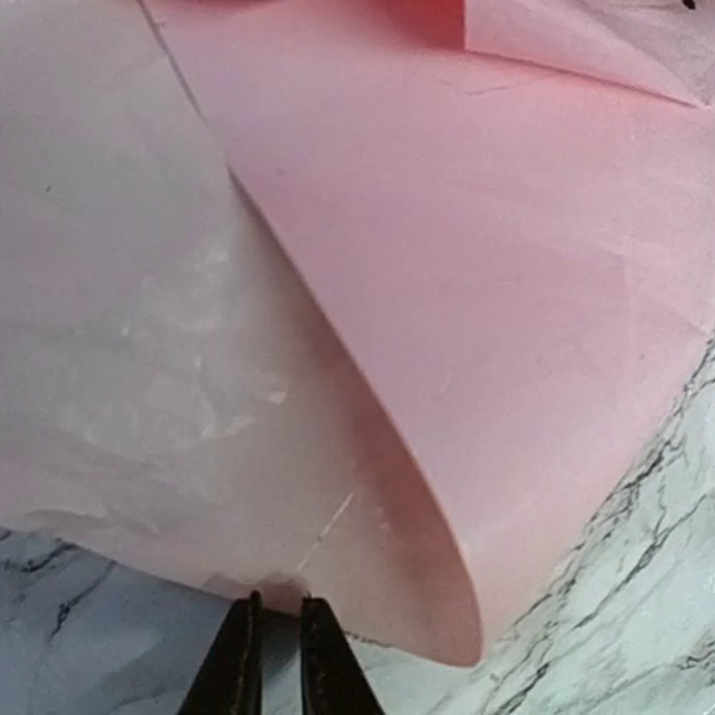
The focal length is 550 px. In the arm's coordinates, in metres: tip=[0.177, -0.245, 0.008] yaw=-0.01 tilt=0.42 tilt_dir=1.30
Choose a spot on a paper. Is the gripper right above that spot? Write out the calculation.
Paper: at (235, 260)
Where the gripper would land: (280, 616)
Offset right in the image ≈ -0.007 m
Offset up in the image ≈ 0.066 m
Image right, in the arm's axes = (cos(yaw), sin(yaw)) = (cos(-0.01), sin(-0.01)) = (1.000, -0.010)
Image up, in the arm's axes = (-sin(yaw), cos(yaw)) = (0.010, 1.000)
Move = offset right × image right + offset up × image up = -0.007 × (1.000, -0.010) + 0.066 × (0.010, 1.000) = (-0.006, 0.066) m
Target = tip + move = (0.177, -0.245) + (-0.006, 0.066) = (0.171, -0.179) m
Distance to move = √((-0.006)² + 0.066²) = 0.066 m
Lined up (within 0.02 m)? 0.066 ≥ 0.02, so no
